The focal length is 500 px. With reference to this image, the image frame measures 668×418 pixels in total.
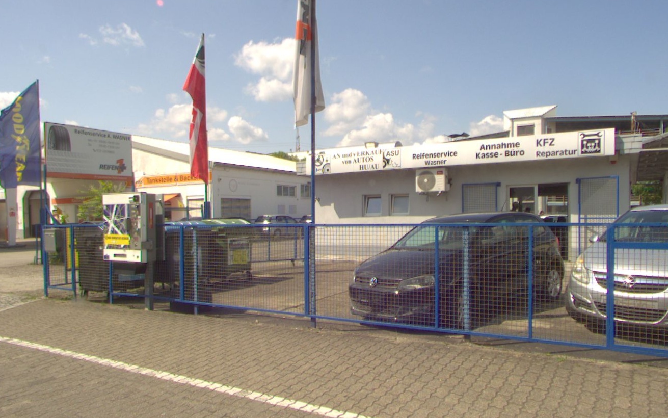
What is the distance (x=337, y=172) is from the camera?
1617cm

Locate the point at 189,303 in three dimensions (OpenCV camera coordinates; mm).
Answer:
(-2138, 1349, 7376)

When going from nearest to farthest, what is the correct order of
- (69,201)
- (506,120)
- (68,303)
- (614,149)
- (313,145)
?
(313,145), (68,303), (614,149), (69,201), (506,120)

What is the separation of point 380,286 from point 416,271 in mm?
537

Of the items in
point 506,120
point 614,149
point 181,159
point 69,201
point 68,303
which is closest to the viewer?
point 68,303

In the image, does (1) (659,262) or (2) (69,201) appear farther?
(2) (69,201)

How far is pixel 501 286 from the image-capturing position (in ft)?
16.5

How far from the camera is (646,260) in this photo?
5.27 metres

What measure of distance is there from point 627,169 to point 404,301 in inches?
385

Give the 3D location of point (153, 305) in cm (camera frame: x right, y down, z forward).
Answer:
(-294, 150, 807)

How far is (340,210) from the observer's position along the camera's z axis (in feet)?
55.6

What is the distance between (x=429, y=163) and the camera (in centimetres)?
1455

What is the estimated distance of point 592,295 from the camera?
557cm

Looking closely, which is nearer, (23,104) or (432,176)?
(432,176)

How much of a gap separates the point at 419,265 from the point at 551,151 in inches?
349

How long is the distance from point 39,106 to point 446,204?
1405 centimetres

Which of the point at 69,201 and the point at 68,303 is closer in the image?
the point at 68,303

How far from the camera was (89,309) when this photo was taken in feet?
26.1

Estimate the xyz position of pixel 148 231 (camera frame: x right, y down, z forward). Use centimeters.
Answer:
(-282, 32, 756)

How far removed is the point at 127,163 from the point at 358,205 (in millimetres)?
7783

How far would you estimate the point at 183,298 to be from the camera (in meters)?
7.44

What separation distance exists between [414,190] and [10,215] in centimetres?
2394

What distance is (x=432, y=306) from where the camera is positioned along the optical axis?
610 cm
